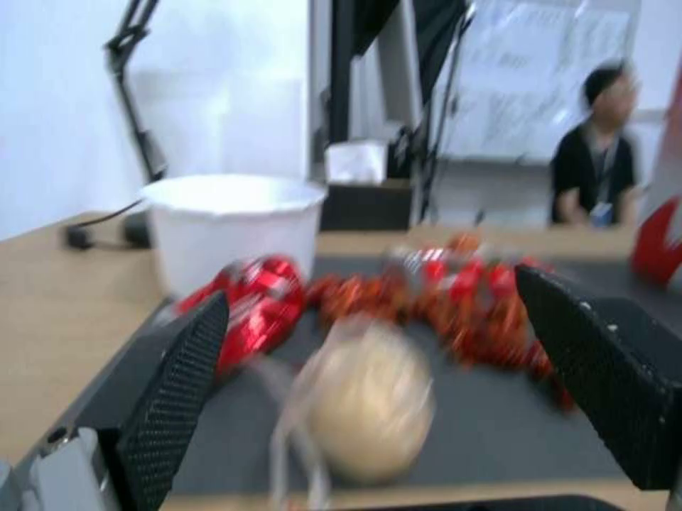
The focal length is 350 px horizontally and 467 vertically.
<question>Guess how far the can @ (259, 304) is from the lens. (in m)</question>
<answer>0.312 meters</answer>
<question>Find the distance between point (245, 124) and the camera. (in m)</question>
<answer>0.772 meters</answer>
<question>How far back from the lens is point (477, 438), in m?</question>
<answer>0.241 meters</answer>
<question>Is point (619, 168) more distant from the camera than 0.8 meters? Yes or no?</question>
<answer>yes</answer>
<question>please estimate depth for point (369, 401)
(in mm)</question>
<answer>201 millimeters</answer>
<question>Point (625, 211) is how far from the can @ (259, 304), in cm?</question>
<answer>244.1 centimeters</answer>
